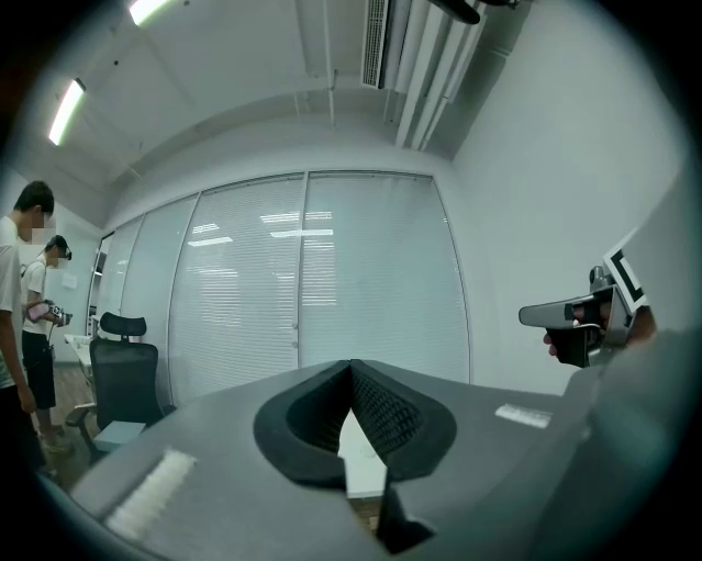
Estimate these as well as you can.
Give an estimate of the distance between the point at 244,283 and the point at 259,309. Measure in millimeters. Tell me briefly.
The distance is about 208 mm.

need distance the point at 378,239 to the point at 324,303
Measure in millimeters. Tell me briefly.
543 mm

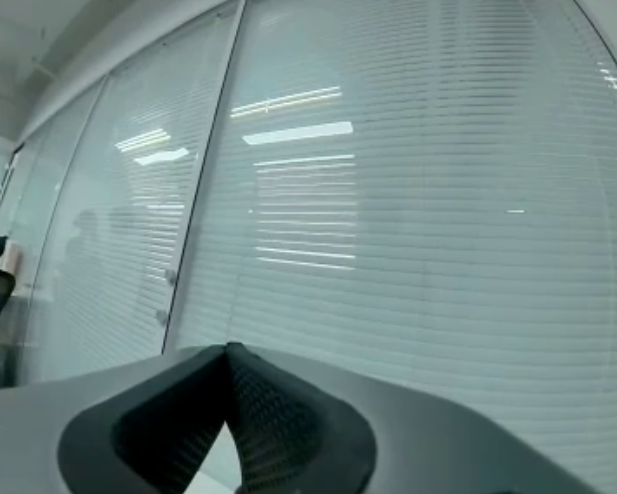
Give an estimate of the distance between the point at 211,117 and the point at 46,108. Measure in millimeters. Tell me briefly.
The distance is about 2783 mm.

need distance the point at 92,9 to the point at 423,39
Measure in millimeters. Tell me briefly.
2979 mm

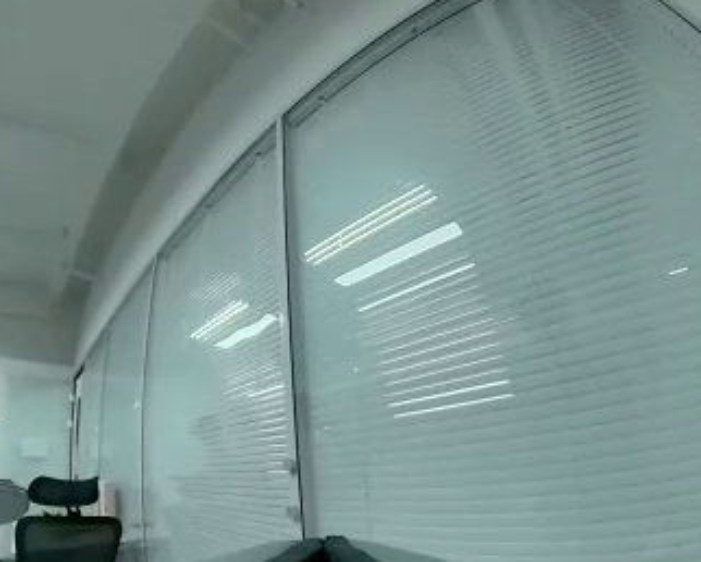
Give an estimate of the distance between the point at 79,192 and the point at 92,188. Measure in millimeters. Tell me briefly.
The distance is about 141 mm.

need distance the point at 153,92 to the point at 303,377
Measure in millimeters. Tell me briefly.
2307 mm

